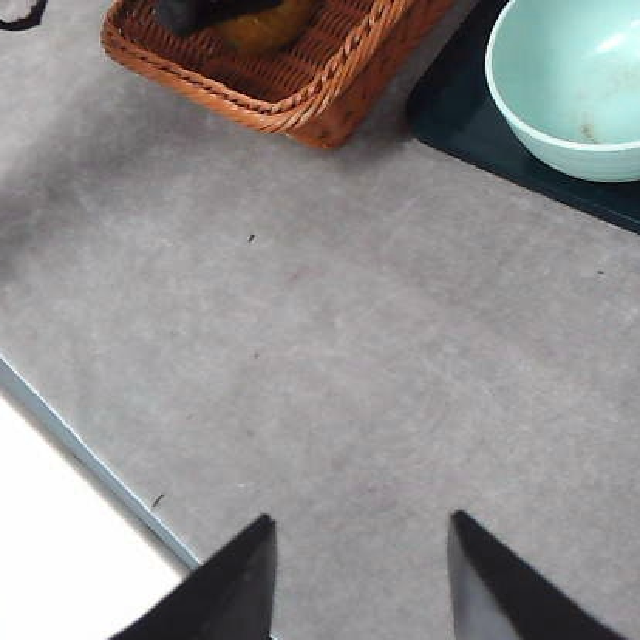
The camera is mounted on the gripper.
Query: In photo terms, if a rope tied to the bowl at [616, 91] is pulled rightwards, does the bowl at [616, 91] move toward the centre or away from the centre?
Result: away from the centre
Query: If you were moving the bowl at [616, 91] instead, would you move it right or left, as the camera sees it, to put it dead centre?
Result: left
